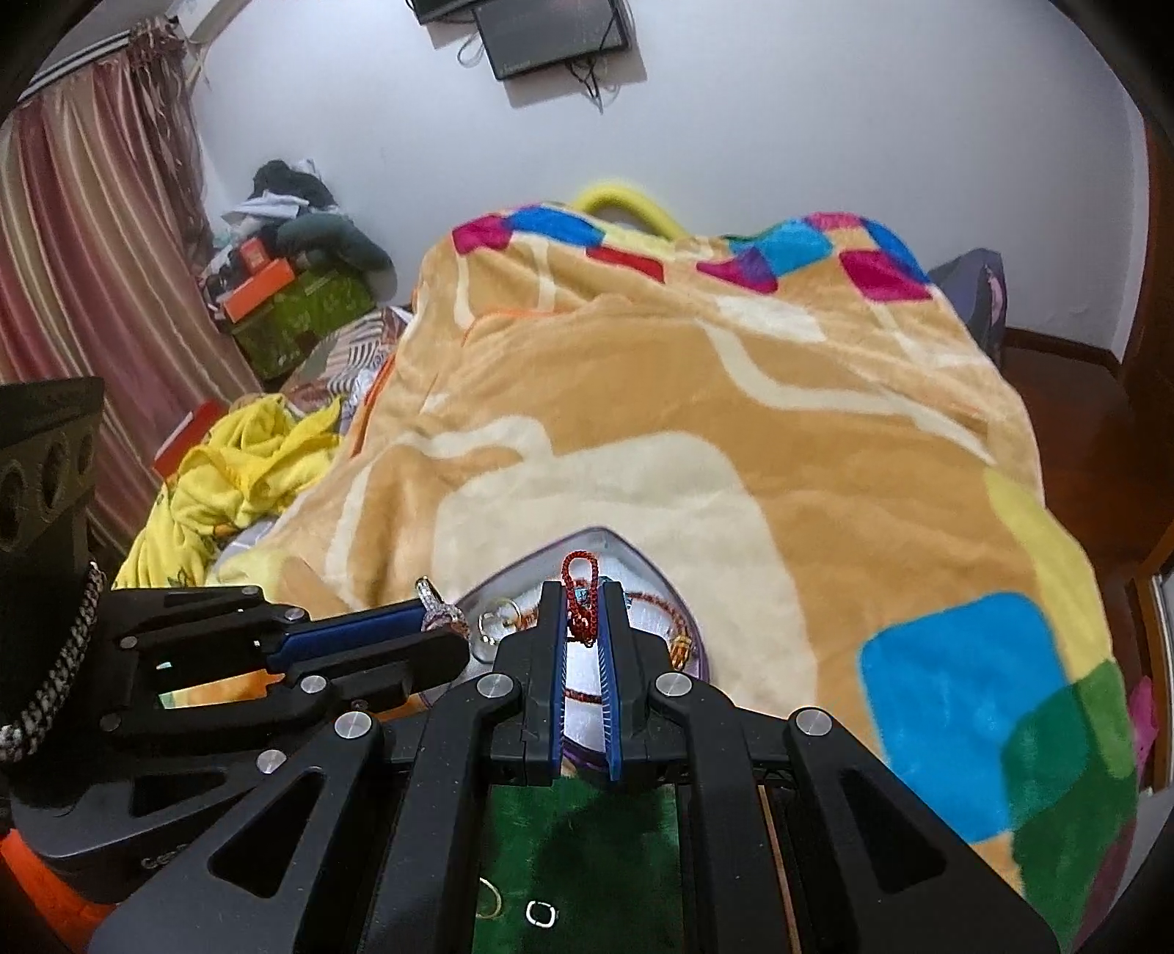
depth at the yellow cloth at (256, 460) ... 52.0 cm
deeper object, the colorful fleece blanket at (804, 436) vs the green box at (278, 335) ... the green box
